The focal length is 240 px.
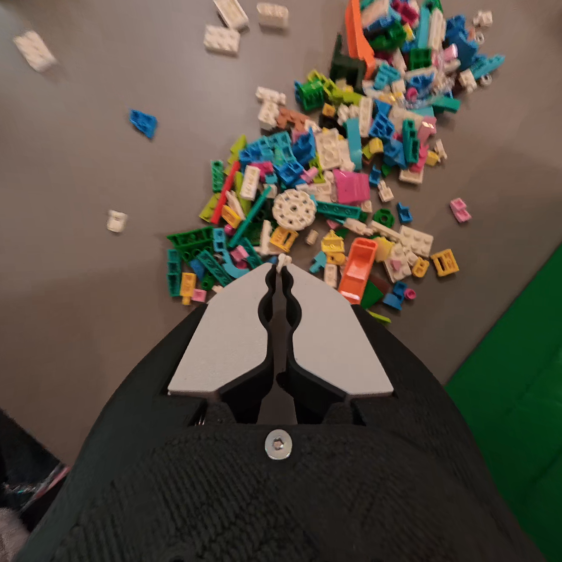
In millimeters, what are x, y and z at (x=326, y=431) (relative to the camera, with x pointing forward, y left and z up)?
(52, -10, -33)

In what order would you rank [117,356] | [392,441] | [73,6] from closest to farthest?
[392,441]
[117,356]
[73,6]

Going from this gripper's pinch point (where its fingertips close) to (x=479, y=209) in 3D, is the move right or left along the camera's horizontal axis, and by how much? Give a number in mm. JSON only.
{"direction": "right", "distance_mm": 153}

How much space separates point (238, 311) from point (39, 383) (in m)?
0.167

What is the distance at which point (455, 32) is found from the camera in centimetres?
18.4

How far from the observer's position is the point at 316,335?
3.21 inches

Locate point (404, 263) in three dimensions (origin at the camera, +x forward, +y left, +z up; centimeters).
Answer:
(16.9, -8.8, 1.3)

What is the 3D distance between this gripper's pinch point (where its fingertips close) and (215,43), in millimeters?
184

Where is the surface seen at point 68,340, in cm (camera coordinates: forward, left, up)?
(16.0, 14.4, -4.0)

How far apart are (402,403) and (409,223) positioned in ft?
0.505

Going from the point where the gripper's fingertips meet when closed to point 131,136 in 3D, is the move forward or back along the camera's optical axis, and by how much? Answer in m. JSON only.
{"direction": "forward", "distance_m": 0.030}

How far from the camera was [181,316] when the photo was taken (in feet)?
0.541

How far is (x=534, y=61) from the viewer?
0.196 metres

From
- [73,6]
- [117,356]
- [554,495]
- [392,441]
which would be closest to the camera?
[392,441]

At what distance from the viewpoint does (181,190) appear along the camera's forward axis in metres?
0.173

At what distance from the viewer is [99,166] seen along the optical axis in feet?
0.562

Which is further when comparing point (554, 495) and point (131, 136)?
point (131, 136)

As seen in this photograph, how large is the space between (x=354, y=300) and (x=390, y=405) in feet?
0.337

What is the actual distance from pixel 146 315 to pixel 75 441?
91 mm

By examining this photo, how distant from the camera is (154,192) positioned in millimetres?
172

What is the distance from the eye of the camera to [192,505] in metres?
0.042

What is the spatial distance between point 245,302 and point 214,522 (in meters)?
0.065

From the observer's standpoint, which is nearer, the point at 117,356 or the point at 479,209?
the point at 117,356

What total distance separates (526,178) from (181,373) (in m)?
0.273

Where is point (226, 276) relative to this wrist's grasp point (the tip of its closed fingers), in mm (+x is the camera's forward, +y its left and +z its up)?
(19, 38, -5)

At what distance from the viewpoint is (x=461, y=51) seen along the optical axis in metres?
0.181

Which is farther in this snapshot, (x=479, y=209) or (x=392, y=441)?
(x=479, y=209)
